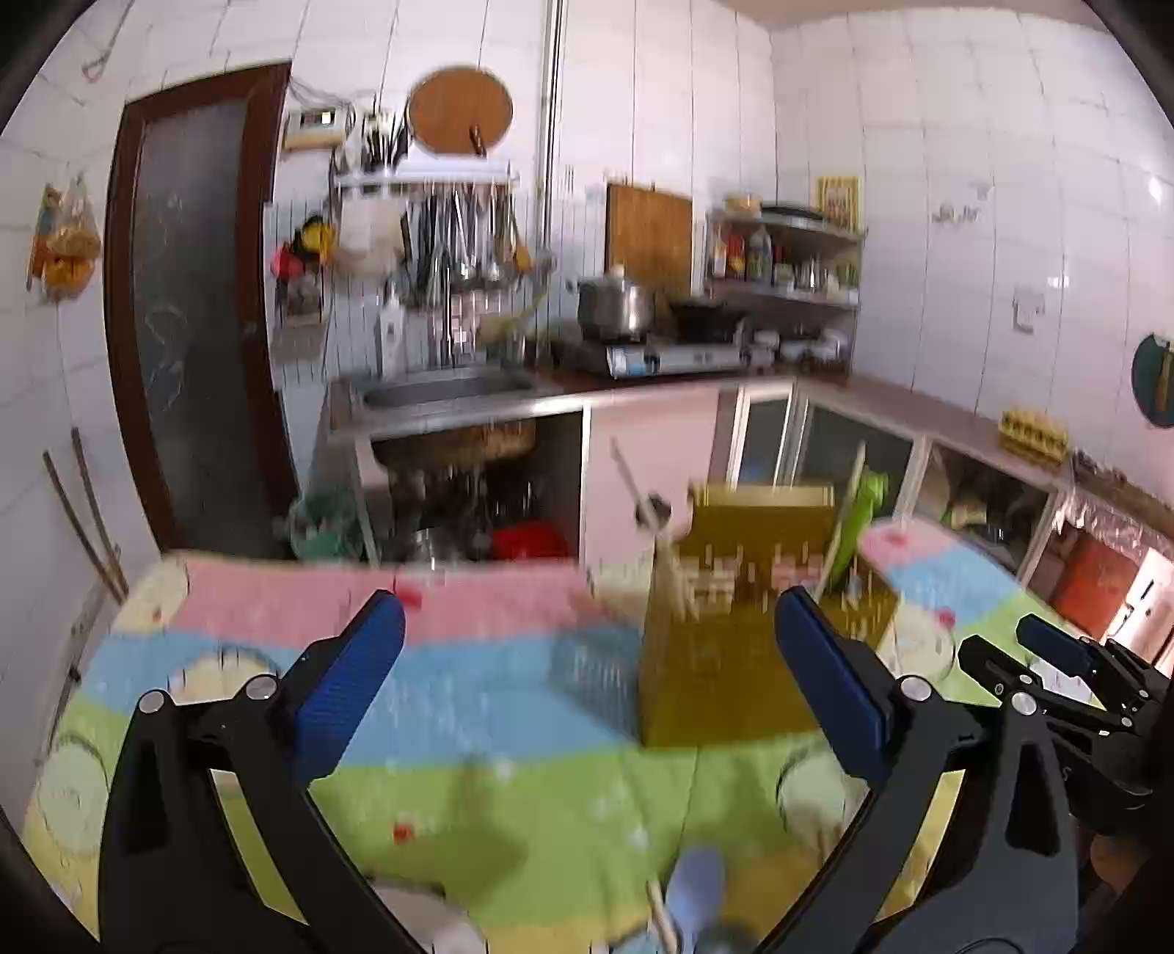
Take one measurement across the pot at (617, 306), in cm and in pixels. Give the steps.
Physical size ≈ 23.0 cm
Opposite edges: (578, 303), (654, 303)
Apparent size = 654 - 578 = 76 px
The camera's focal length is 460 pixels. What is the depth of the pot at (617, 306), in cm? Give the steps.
Distance = focal length × physical size / apparent size = 460 × 23.0 / 76 = 139.2 cm
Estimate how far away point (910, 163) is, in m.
1.26
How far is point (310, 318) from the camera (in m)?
1.02
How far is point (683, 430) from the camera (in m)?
1.41
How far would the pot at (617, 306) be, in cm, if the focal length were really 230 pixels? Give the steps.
Distance = focal length × physical size / apparent size = 230 × 23.0 / 76 = 69.6 cm
